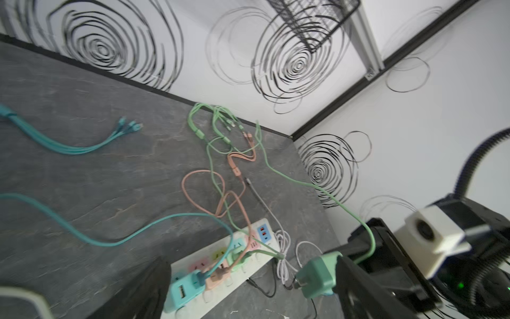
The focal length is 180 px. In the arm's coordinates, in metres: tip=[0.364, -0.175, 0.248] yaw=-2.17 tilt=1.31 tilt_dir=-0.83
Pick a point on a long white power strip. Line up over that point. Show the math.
Long white power strip: at (204, 257)
Going straight down, the gripper lands at: (131, 308)
Offset right in the image ≈ 0.076 m
Offset up in the image ≈ 0.065 m
Image right, in the arm's axes = (cos(yaw), sin(yaw)) = (cos(-2.17), sin(-2.17)) = (-0.564, -0.826)
Image up, in the arm's axes = (-sin(yaw), cos(yaw)) = (0.826, -0.564)
Move = offset right × image right + offset up × image up = 0.076 × (-0.564, -0.826) + 0.065 × (0.826, -0.564) = (0.011, -0.099) m
Goal = tip + move = (0.364, -0.175) + (0.011, -0.099) = (0.375, -0.274) m
Length of the move = √(0.011² + (-0.099)²) = 0.100 m
Lined up already (within 0.02 m)? 0.100 ≥ 0.02, so no
